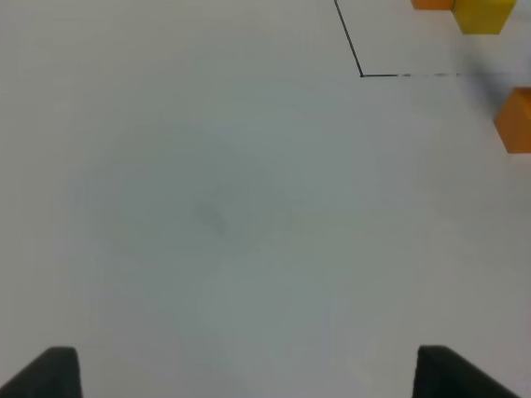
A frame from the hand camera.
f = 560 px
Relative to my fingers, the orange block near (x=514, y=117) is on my right.
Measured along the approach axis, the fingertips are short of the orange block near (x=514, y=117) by 0.361 meters.
